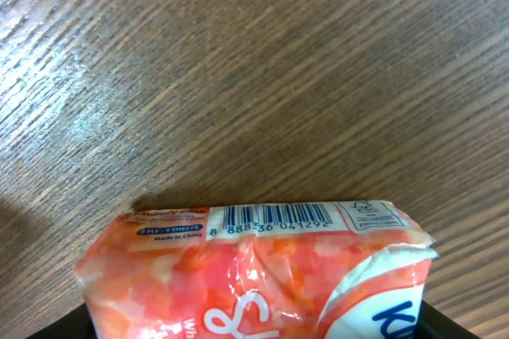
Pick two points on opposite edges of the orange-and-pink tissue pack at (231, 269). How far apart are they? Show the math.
Actual size ≈ 7.3 cm
Endpoints: (74, 269), (428, 269)
Apparent size = 428 - 74 = 354 px
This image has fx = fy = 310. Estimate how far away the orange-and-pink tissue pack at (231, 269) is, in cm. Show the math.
Depth = focal length · actual size / apparent size = 310 · 7.3 / 354 = 6.4 cm
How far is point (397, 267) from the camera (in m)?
0.062
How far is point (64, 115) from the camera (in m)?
0.073
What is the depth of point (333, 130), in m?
0.077
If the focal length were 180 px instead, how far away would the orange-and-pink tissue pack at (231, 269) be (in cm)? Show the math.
Depth = focal length · actual size / apparent size = 180 · 7.3 / 354 = 3.7 cm
